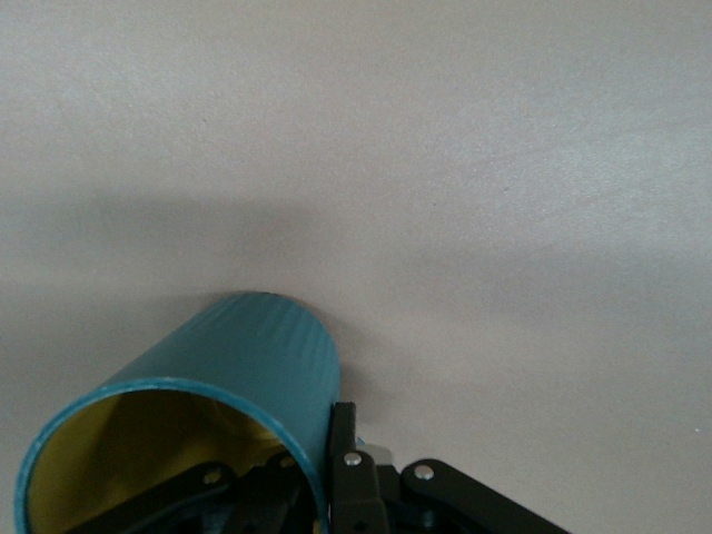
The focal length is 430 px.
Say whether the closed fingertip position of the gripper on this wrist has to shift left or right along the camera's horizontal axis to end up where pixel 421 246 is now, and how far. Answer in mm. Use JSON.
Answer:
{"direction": "right", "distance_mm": 39}

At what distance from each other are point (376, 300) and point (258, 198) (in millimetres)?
70

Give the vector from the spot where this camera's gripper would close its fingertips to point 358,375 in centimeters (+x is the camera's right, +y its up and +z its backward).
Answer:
(1.1, 0.9, -3.9)

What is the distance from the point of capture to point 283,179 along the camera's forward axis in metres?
0.188

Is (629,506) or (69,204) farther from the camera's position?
(629,506)

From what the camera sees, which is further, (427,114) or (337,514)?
(427,114)

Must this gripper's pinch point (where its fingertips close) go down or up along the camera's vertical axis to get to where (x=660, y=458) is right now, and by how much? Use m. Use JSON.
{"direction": "down", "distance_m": 0.034}

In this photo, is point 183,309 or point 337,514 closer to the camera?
point 337,514

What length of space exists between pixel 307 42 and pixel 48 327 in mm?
175

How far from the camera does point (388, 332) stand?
0.657ft

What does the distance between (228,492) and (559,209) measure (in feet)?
0.556

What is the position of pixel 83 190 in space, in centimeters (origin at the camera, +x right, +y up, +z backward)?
(-12.2, 3.5, -18.9)

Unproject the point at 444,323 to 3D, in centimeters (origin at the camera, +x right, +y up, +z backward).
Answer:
(4.0, -2.5, -20.0)

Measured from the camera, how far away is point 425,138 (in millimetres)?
186

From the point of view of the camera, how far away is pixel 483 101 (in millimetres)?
184

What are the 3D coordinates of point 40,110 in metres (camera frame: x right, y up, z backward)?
(-0.137, 0.068, -0.184)

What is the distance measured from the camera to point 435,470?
0.109m

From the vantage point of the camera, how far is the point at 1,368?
20.3cm

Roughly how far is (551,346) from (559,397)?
0.026 metres

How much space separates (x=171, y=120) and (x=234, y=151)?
1.16 inches

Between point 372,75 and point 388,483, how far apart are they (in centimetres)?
15.4

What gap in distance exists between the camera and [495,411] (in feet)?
0.677

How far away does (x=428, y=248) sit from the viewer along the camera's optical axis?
194mm

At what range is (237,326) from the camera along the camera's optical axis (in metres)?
0.147

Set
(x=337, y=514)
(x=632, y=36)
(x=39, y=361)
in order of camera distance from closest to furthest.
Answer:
(x=337, y=514)
(x=632, y=36)
(x=39, y=361)

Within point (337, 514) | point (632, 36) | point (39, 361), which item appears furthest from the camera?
point (39, 361)

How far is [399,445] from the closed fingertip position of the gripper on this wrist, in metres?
0.059
